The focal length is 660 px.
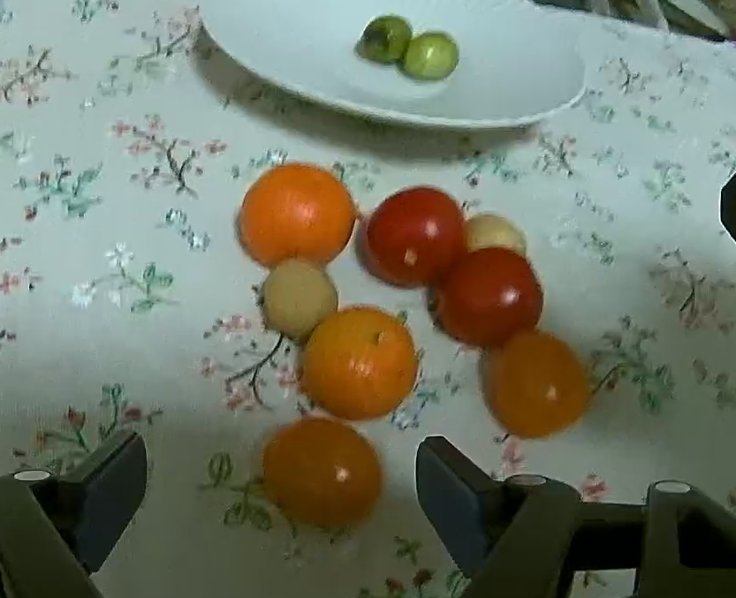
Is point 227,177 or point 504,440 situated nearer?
point 504,440

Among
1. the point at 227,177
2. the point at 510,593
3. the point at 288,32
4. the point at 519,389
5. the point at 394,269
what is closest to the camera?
the point at 510,593

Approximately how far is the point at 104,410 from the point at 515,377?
0.446 ft

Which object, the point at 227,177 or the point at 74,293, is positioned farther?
the point at 227,177

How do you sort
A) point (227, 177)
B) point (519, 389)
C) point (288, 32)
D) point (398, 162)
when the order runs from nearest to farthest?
point (519, 389) → point (227, 177) → point (398, 162) → point (288, 32)

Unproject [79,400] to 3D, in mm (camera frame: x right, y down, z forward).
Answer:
(-93, 33, 198)

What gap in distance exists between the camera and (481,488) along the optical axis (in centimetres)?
10.7

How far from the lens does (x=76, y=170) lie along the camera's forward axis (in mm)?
268

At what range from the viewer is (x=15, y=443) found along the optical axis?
0.599ft

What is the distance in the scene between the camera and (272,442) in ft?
0.613

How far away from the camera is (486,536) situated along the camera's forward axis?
10.0cm

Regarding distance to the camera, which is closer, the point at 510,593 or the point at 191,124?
the point at 510,593

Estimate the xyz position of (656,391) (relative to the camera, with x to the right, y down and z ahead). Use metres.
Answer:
(0.117, 0.037, 0.245)

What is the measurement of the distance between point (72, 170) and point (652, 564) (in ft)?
0.890

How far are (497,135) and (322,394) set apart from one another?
20.3cm

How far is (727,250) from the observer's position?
324 millimetres

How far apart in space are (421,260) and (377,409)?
0.207ft

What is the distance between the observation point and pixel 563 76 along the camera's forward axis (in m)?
0.335

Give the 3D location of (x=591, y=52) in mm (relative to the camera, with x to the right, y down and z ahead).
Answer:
(174, -184, 457)

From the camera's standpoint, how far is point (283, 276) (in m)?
0.227

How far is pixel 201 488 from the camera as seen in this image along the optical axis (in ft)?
0.621

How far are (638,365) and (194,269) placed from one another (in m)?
0.180

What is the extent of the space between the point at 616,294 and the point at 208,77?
234 millimetres
